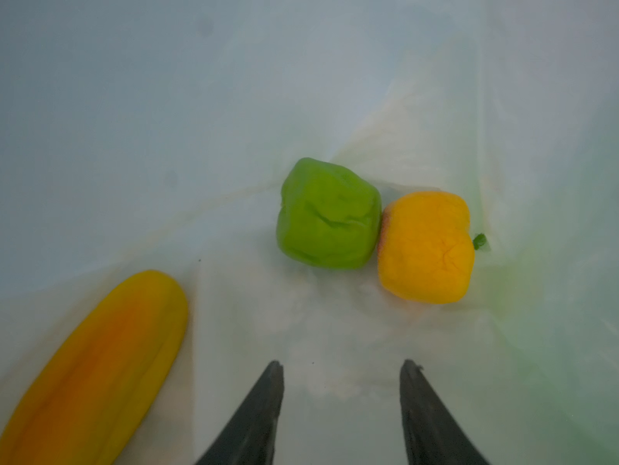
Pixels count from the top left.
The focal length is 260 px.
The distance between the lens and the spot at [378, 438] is fifteen centimetres.
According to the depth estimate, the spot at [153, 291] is twenty centimetres from the camera.
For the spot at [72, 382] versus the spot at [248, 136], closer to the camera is the spot at [72, 382].
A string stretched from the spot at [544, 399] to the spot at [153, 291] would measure twenty-six centimetres.
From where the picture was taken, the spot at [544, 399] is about fourteen centimetres away.
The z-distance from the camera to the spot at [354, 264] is seventeen centimetres.
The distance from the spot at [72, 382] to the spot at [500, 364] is twenty-six centimetres.
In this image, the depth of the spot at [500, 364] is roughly sixteen centimetres.
